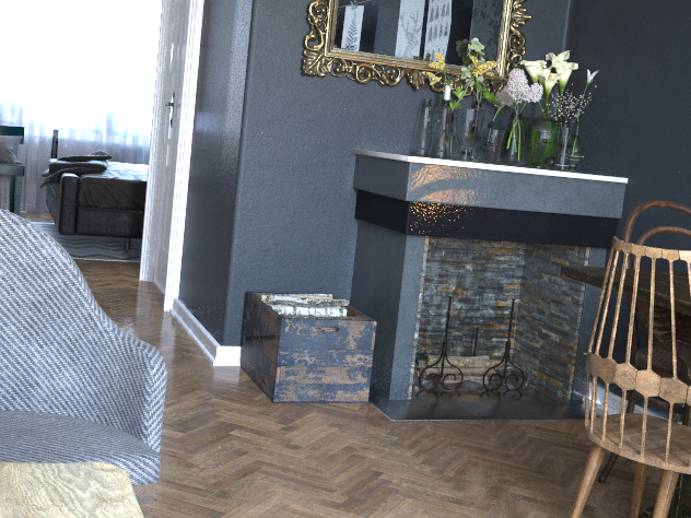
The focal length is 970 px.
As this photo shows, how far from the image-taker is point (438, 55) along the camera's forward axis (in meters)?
4.13

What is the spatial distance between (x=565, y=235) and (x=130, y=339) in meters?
2.45

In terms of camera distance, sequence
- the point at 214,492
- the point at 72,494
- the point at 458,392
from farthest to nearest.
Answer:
1. the point at 458,392
2. the point at 214,492
3. the point at 72,494

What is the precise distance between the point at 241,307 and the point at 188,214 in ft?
3.45

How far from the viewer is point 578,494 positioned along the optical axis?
7.67 ft

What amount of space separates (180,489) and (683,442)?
135 cm

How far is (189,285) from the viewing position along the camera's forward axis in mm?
4913

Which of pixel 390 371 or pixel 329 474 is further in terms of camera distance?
pixel 390 371

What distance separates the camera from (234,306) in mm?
4156

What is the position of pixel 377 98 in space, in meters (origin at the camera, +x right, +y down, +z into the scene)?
(0.14, -0.70, 4.22)

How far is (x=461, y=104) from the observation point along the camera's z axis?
4362 mm

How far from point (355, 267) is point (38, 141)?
5.80m

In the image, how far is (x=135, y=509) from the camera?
1.19 metres

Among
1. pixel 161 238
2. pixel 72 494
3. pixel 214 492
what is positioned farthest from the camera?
pixel 161 238

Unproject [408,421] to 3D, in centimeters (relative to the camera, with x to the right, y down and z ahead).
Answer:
(23, 60, 359)

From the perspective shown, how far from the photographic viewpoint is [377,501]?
277cm

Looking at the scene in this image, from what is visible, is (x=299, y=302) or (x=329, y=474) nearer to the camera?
(x=329, y=474)

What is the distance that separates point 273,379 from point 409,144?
1.28 meters

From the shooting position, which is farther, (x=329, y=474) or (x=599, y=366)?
(x=329, y=474)

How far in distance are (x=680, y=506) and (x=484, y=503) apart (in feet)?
1.80

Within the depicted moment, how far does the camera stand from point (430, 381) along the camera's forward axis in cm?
413

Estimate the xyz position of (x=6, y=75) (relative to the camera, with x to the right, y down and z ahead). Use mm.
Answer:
(-3116, -1683, 8975)

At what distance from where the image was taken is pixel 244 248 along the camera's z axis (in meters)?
4.13
